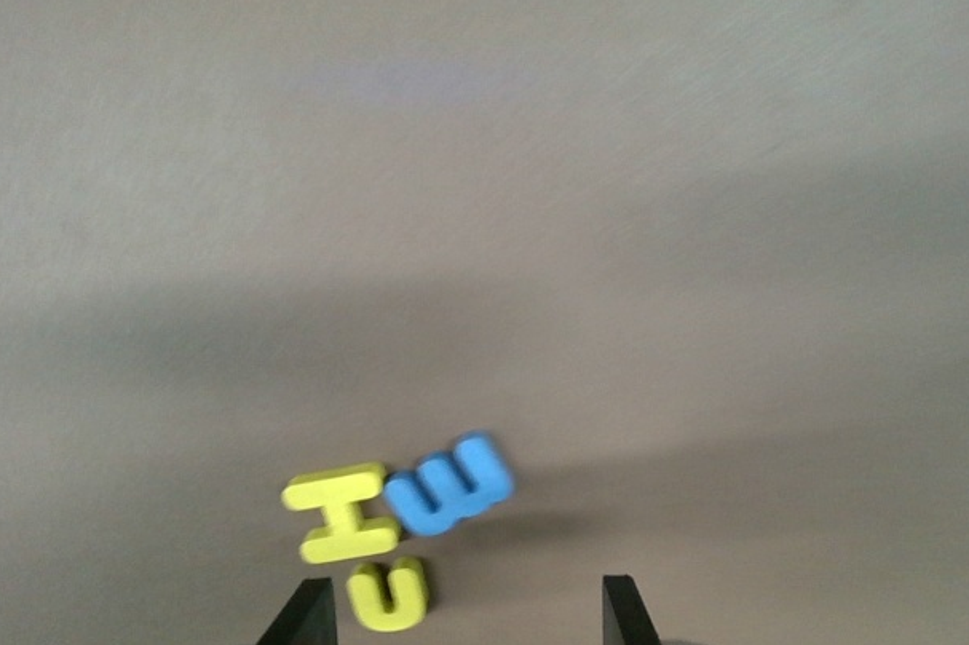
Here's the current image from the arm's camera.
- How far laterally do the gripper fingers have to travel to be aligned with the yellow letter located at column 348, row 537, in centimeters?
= 4.1 left
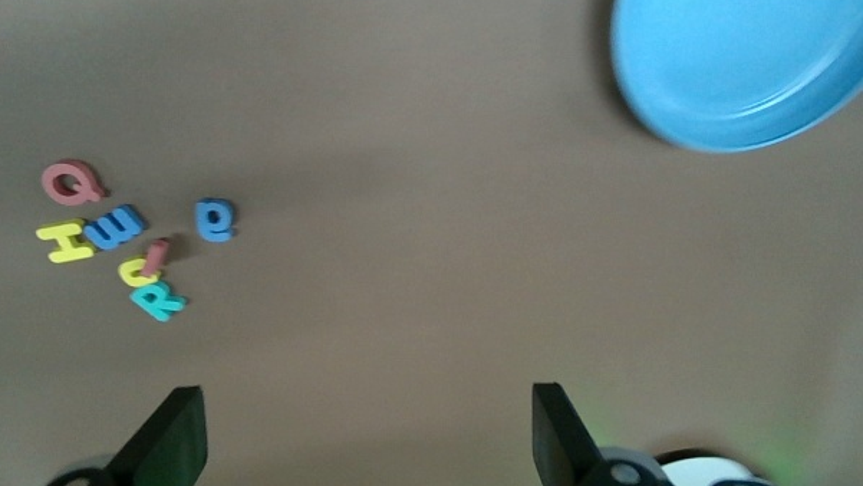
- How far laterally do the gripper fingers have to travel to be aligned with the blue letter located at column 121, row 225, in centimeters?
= 19.3 left
